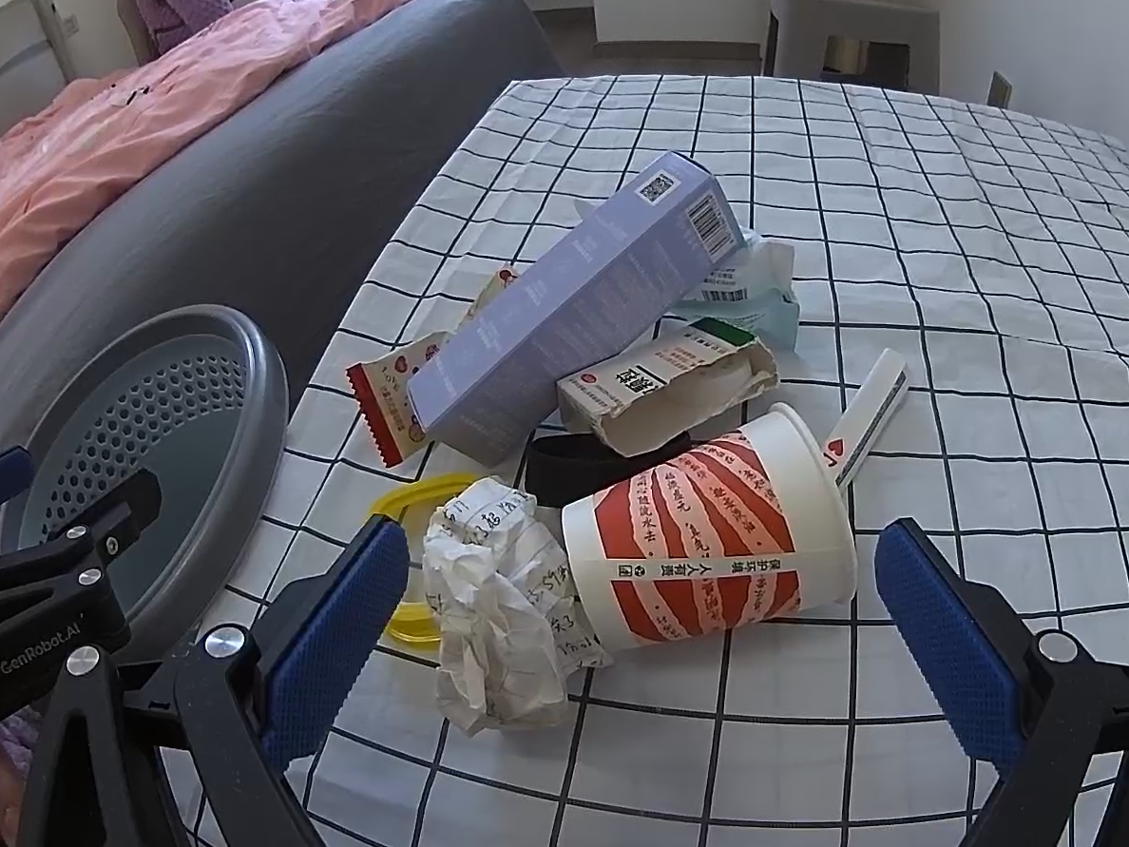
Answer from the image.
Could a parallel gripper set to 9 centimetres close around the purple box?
Yes

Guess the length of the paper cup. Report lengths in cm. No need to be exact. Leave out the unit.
8

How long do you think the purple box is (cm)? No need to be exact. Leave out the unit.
15

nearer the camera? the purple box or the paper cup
paper cup

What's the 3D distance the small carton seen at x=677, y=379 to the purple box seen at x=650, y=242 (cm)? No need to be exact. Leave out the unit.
5

